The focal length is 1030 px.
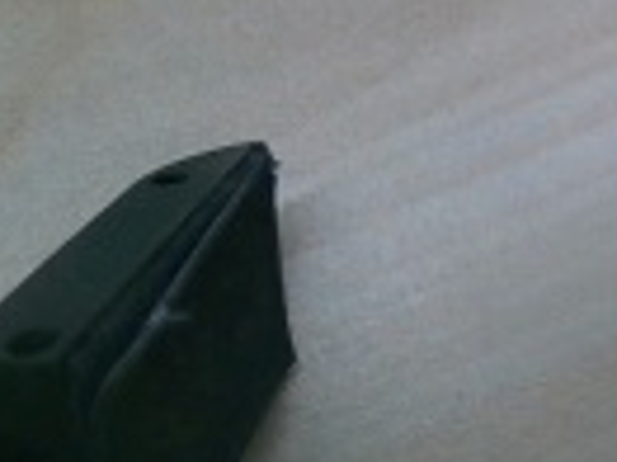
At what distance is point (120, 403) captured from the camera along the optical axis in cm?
7.1

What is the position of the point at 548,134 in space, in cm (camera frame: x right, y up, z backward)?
(2.7, 1.1, -11.3)

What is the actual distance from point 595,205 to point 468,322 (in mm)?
19

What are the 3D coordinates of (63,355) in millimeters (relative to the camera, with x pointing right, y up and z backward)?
(-14, -7, -67)

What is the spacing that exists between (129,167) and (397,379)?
0.036 metres

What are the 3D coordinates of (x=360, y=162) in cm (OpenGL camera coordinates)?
(0.6, 0.7, -11.4)

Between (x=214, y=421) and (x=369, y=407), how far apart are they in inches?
1.14

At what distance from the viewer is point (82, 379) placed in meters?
0.068

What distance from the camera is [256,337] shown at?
3.47 inches

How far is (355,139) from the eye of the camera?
114 mm

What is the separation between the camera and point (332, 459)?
10.6 cm

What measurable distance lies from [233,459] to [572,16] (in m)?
0.064

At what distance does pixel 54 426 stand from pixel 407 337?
0.048 m

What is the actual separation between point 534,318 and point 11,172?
0.056 meters

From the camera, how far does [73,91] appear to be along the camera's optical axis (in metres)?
0.117

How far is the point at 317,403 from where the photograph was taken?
0.108m

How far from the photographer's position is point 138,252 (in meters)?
0.078

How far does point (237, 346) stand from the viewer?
3.36 inches
